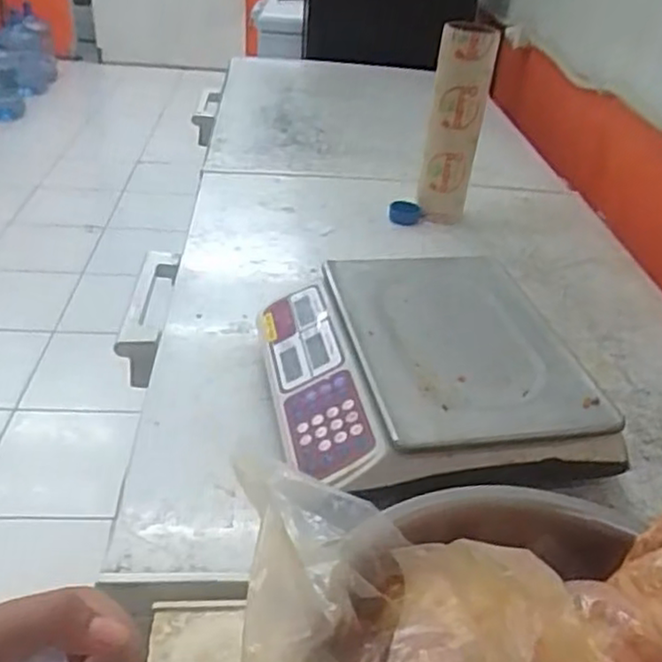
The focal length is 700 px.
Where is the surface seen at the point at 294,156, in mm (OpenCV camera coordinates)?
(-77, -367, 1470)

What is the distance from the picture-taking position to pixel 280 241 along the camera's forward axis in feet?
3.69

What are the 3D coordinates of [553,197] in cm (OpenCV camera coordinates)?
(43.3, -25.9, 136.2)

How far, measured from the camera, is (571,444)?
0.66 meters

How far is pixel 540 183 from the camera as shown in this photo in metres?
1.40

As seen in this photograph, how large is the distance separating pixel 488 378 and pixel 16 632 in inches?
19.87

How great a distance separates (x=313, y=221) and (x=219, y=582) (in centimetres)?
70.1

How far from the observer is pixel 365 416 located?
670mm

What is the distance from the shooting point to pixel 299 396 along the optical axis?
73.1cm

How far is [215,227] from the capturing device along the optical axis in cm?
118.7

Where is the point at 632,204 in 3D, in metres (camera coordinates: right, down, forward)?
(0.824, -0.345, 1.912)

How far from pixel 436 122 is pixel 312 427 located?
0.67 metres

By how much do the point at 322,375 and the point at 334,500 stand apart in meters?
0.24

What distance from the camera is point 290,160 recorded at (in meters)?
1.46

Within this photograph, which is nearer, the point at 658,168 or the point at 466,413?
the point at 466,413

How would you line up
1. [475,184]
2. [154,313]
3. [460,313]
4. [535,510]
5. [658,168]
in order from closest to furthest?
1. [535,510]
2. [460,313]
3. [154,313]
4. [475,184]
5. [658,168]

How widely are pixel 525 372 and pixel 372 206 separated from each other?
617mm

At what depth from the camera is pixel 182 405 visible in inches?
31.69

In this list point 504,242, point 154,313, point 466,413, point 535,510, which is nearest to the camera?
point 535,510

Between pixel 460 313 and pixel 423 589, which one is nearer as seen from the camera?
pixel 423 589

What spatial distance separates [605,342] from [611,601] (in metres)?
0.58

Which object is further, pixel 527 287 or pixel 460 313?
pixel 527 287

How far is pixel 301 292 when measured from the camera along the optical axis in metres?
0.86
